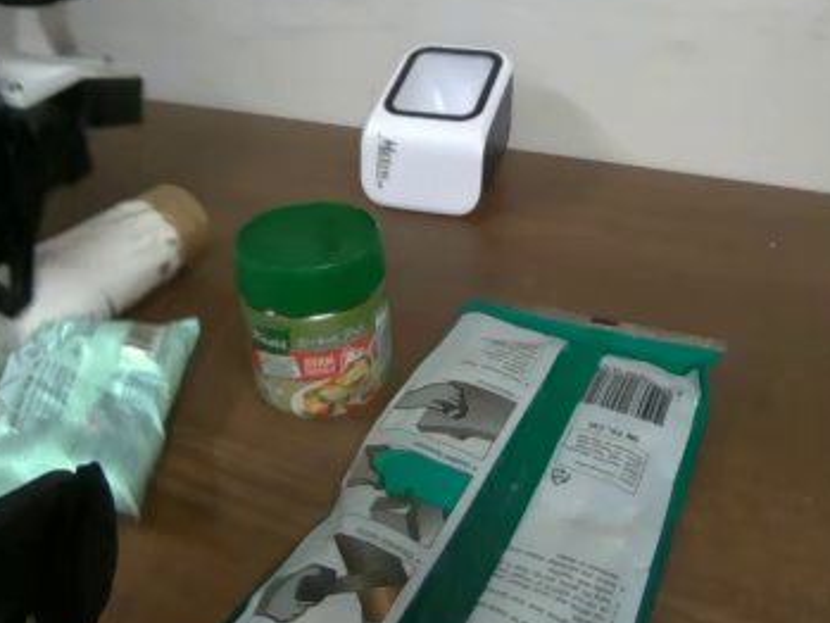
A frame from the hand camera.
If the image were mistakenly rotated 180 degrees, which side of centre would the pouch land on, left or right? Right.
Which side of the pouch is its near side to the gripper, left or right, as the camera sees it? Right.
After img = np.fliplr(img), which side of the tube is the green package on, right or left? Left.
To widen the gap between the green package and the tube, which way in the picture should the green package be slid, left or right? Right.
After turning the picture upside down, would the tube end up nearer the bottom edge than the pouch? Yes.
